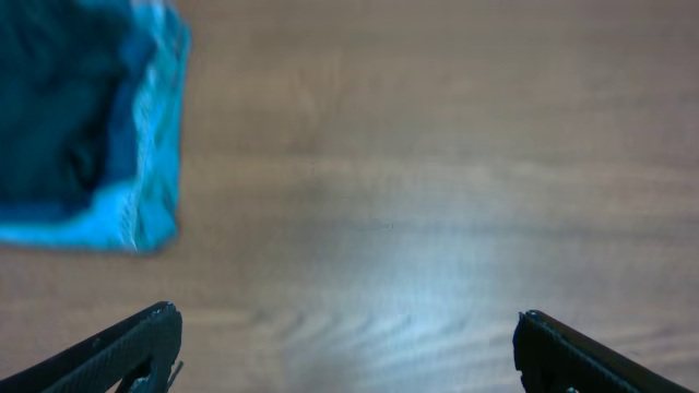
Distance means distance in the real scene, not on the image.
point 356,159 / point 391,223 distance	8.1 cm
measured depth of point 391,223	35.0 cm
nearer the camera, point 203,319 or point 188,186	Point 203,319
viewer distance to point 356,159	38.3 cm
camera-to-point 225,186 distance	36.9 cm
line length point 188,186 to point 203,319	13.9 cm
